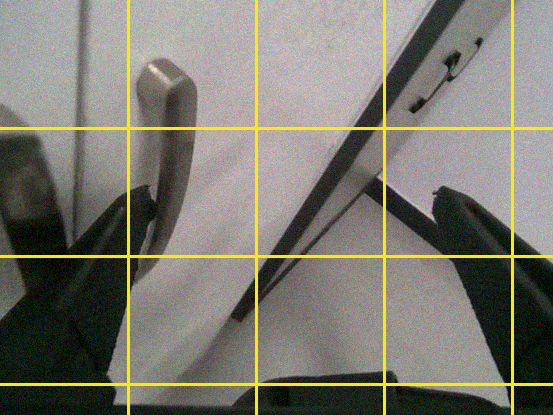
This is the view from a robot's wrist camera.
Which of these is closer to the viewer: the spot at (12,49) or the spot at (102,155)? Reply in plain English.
The spot at (12,49), by the look of it.
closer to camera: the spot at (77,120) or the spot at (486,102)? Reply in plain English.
The spot at (77,120).
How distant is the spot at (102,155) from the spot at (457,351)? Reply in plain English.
The distance is about 1190 millimetres.
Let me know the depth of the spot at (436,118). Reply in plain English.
Roughly 1306 millimetres.
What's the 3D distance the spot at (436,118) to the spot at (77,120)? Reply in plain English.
approx 1360 millimetres
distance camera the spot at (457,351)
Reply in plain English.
1081 millimetres, roughly.
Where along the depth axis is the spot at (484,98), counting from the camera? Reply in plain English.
1218 millimetres or so.
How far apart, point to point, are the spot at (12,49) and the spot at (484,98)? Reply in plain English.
Just about 1376 millimetres.
